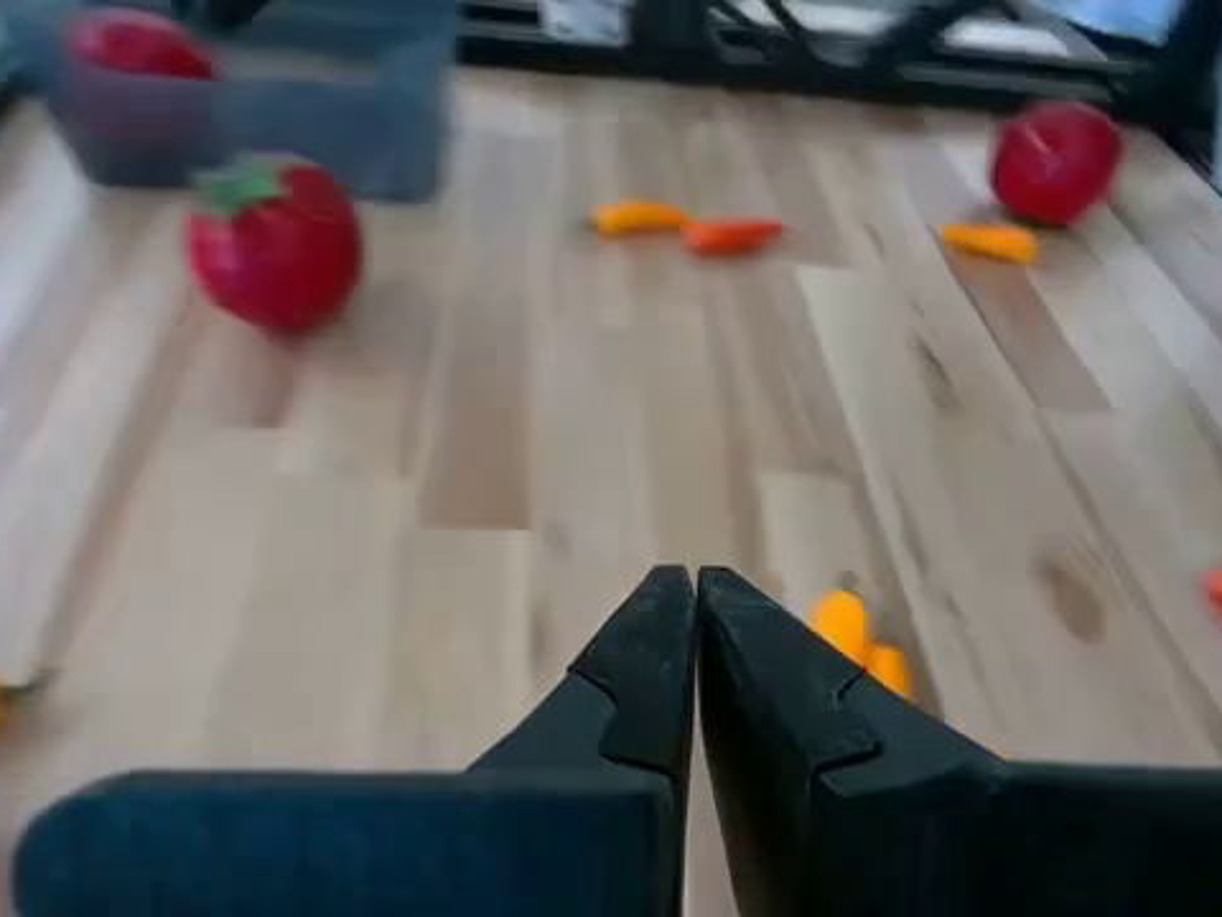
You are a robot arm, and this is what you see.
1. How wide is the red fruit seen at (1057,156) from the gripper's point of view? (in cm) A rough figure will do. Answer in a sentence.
Measured across, the red fruit seen at (1057,156) comes to 6 cm.
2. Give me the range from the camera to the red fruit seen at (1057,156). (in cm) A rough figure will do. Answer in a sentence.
The distance from the camera to the red fruit seen at (1057,156) is 45 cm.
